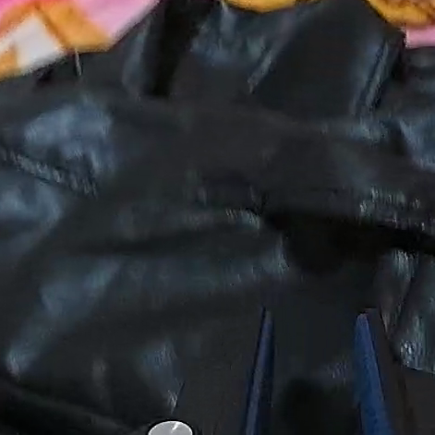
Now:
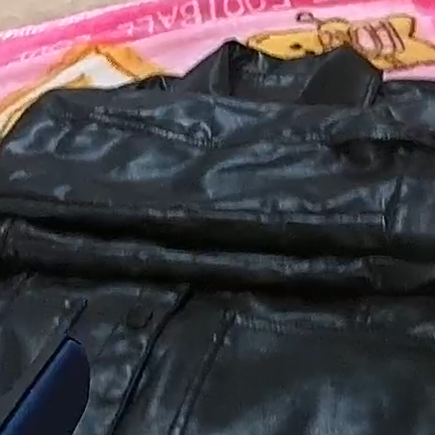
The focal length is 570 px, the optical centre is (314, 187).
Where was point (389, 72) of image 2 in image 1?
[418, 31]
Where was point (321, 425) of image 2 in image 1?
out of view
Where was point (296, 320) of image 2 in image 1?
out of view
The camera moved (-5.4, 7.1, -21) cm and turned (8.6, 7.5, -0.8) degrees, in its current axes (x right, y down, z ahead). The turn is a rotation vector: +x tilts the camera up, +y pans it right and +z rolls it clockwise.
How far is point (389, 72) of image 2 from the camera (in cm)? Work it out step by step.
Same point in image 1: (418, 31)
Lens distortion: too large to triangulate
Depth by eye: about 55.3 cm
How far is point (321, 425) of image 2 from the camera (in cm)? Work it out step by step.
Same point in image 1: out of view, so can't triangulate
Depth by eye: about 24.8 cm
